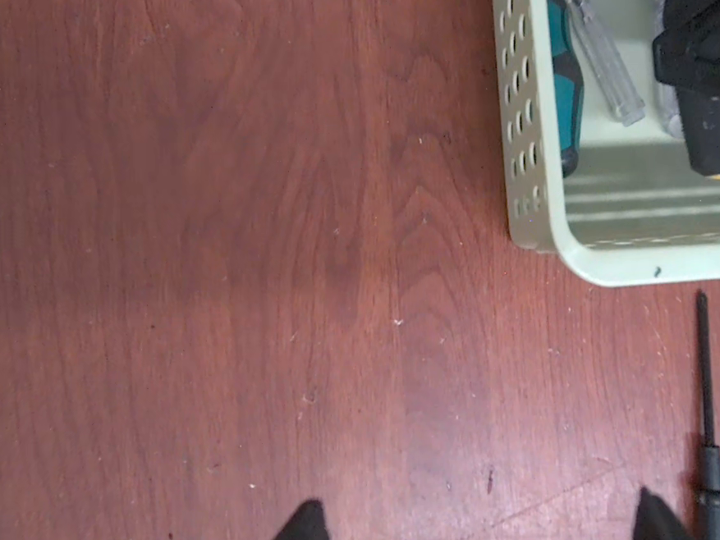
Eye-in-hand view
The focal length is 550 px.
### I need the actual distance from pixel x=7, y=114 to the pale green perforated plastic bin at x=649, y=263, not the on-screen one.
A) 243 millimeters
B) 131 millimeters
A

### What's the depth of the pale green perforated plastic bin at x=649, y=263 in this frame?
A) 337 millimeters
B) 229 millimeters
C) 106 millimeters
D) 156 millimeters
D

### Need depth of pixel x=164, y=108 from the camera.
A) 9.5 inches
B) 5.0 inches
A

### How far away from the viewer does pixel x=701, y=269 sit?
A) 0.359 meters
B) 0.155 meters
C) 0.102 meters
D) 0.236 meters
B

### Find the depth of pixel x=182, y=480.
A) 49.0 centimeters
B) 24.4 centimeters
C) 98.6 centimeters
B

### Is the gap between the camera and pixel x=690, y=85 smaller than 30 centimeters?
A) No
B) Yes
B

